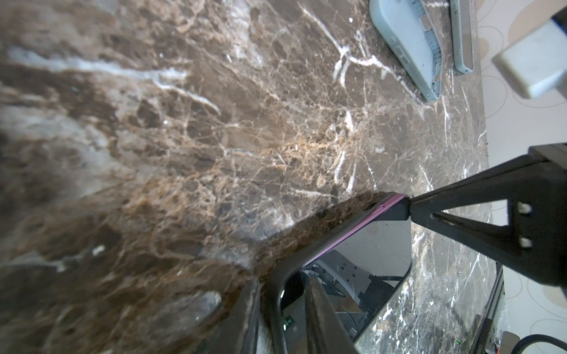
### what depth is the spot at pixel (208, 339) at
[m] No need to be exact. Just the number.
0.09

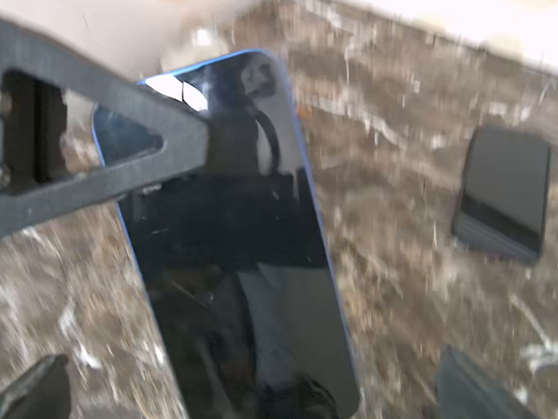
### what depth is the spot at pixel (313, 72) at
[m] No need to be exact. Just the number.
0.54

